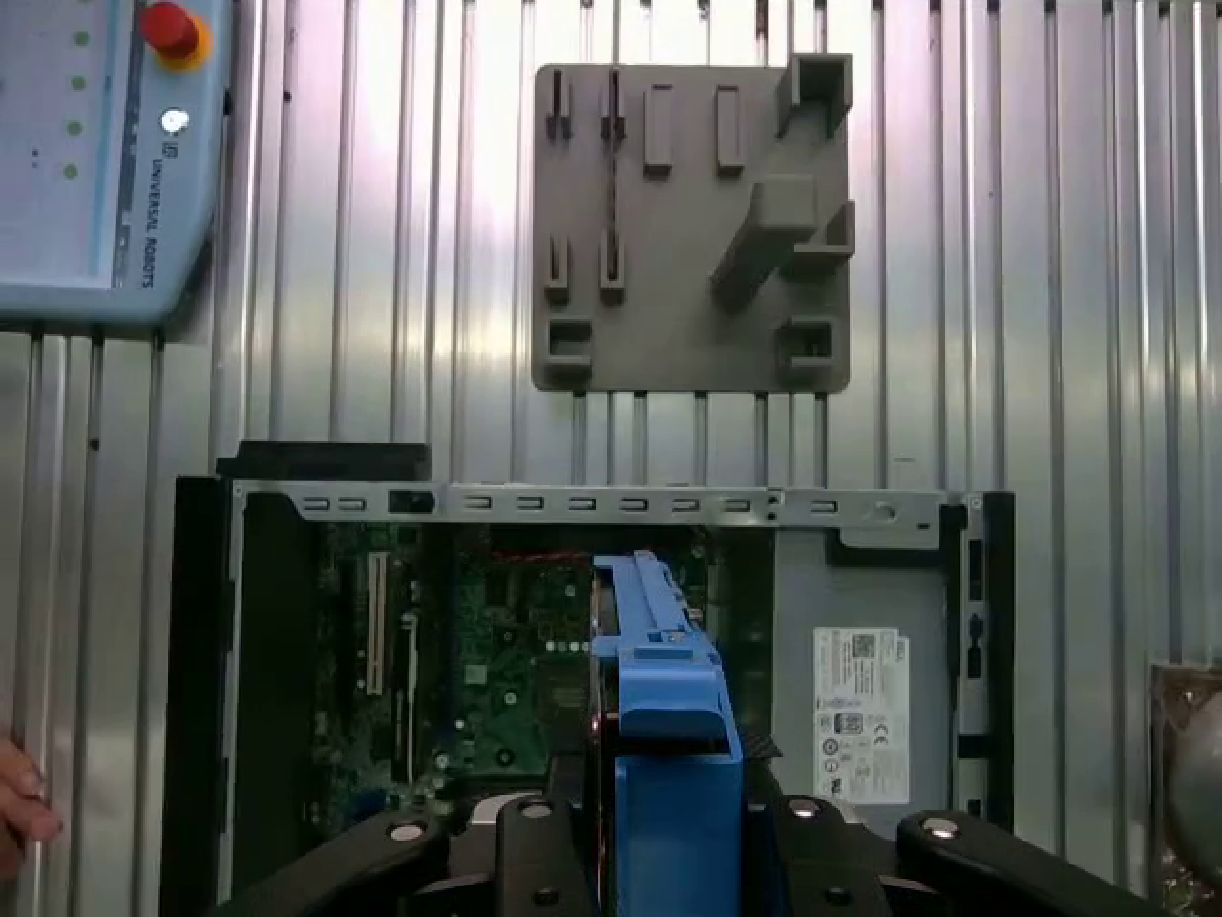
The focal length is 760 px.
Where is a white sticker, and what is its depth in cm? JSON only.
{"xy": [858, 709], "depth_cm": 33.5}
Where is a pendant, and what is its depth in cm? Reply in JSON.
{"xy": [94, 155], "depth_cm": 46.8}
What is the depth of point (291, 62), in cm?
51.1
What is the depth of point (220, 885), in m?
0.317
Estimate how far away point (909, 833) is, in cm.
11.0
